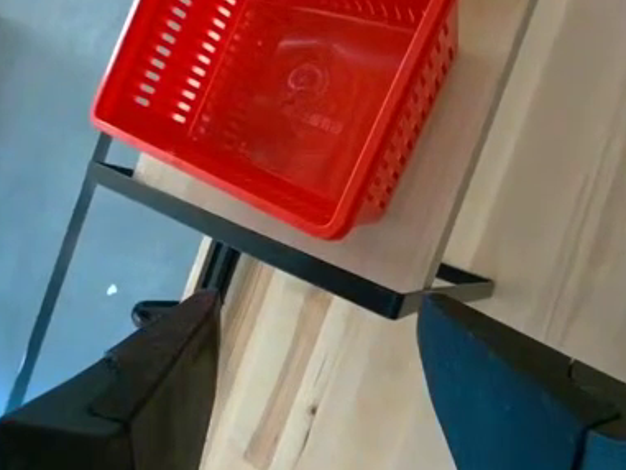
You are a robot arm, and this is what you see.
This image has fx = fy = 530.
What is the lateral distance, with direction, from the gripper tips to the red basket at (283,58), in centimeters? Format: JSON Count right as positive. Answer: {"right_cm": -1.0}
Still short of the red basket at (283,58) after the jaws advance 46 cm straight ahead? Format: JSON Answer: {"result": false}
